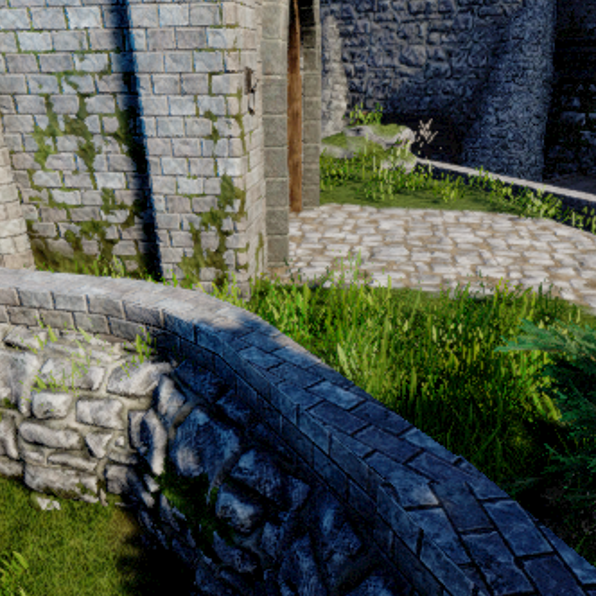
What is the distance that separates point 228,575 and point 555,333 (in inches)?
99.8

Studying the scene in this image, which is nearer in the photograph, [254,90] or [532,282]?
[254,90]

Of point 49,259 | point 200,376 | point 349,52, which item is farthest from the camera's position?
point 349,52

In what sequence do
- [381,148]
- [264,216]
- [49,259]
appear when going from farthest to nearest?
[381,148]
[264,216]
[49,259]

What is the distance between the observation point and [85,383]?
4.85 metres

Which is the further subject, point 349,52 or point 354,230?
point 349,52

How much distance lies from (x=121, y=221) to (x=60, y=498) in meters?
3.13

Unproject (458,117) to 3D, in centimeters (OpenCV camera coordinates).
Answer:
(664, -721, 2530)

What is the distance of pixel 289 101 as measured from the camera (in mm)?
10193

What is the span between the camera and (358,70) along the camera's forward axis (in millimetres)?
27695

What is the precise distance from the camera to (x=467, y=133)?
2512 cm

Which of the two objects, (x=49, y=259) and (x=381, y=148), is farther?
(x=381, y=148)

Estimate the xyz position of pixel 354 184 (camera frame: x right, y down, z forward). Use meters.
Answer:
(1.25, -2.41, 13.29)

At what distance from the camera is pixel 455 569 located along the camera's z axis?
2197 mm

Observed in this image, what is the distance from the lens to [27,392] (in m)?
4.91

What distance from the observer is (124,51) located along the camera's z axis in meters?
6.03

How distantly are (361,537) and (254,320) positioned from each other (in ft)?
6.77

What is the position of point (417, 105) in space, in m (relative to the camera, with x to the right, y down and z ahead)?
(5.12, -8.02, 26.32)

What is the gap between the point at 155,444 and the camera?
4312 millimetres

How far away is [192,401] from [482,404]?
2.18 m

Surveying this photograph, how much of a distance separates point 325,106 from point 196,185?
24.0m

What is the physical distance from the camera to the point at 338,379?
3.63 m

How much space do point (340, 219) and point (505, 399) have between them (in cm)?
608
